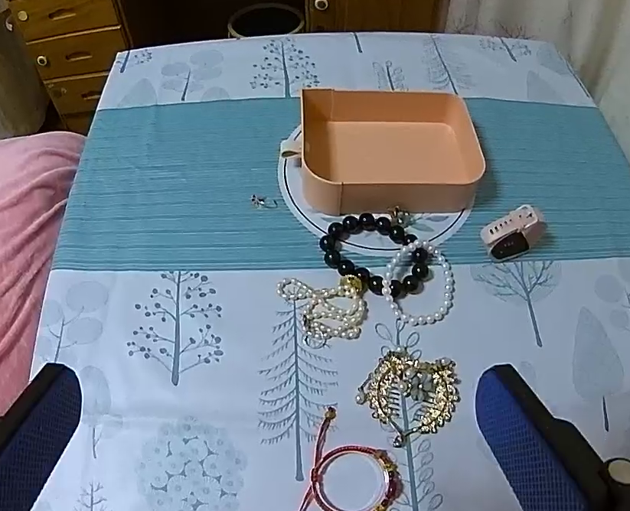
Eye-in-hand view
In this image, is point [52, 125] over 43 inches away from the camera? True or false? True
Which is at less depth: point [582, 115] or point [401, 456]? Point [401, 456]
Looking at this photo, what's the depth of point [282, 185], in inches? 18.5 inches
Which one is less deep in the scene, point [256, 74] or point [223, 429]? Point [223, 429]
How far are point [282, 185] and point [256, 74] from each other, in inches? 7.3 inches
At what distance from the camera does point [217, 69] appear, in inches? 22.3 inches
